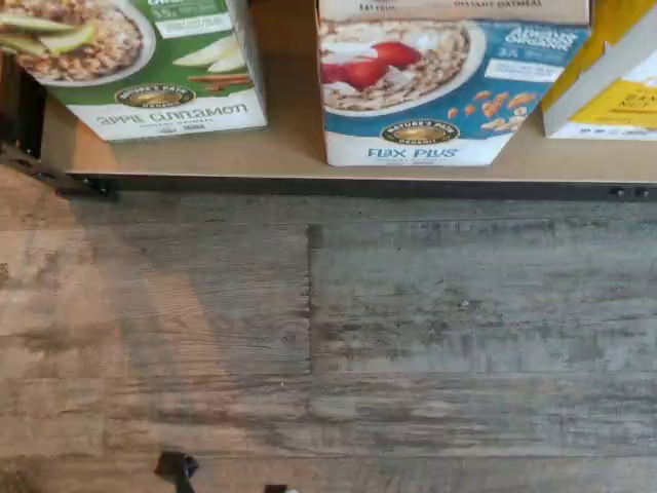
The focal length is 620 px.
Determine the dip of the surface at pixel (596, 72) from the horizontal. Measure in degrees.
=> 89
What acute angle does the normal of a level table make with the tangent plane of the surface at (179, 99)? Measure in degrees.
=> 2
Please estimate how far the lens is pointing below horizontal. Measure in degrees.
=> 84
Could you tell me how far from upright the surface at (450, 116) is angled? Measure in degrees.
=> 8
